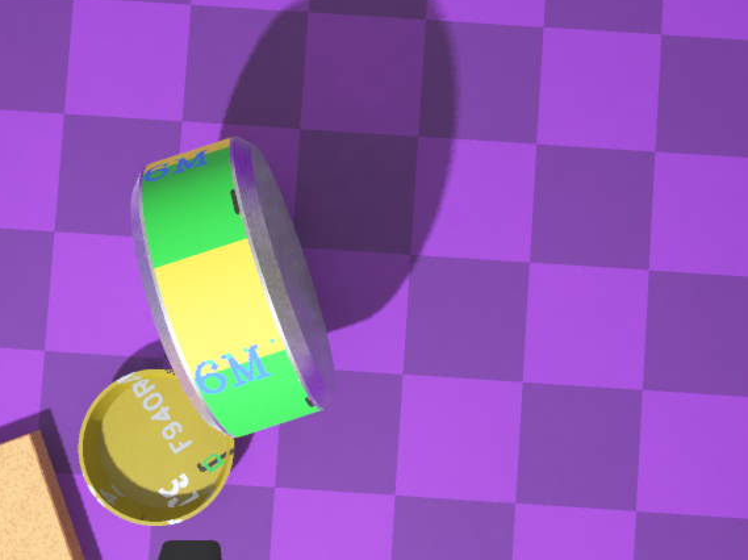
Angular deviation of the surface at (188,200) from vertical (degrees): 55°
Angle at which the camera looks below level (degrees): 88°
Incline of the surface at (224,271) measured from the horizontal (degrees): 5°
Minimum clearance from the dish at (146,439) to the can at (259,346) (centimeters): 0.8 cm
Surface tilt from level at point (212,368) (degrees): 29°
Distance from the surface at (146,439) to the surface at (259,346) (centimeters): 9.9 cm
